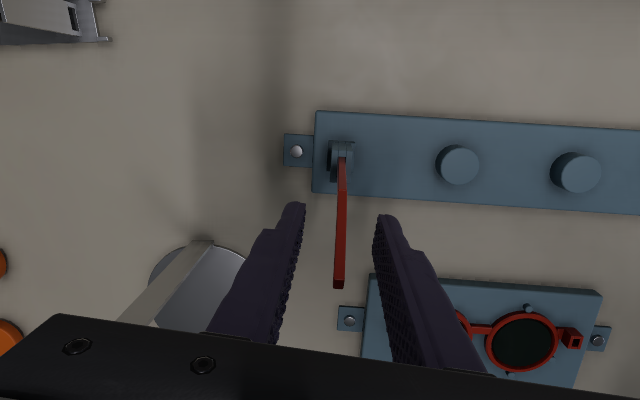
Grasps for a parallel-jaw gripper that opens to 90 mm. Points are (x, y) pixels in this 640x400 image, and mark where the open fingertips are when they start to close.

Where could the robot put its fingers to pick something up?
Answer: [[308, 217], [372, 219]]

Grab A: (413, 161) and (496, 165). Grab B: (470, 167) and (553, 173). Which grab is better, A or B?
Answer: A

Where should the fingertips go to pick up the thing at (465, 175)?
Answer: [[435, 192], [474, 132]]

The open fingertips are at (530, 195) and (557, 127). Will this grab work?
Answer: No

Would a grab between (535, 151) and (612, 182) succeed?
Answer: Yes

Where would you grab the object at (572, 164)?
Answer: [[555, 203], [589, 137]]

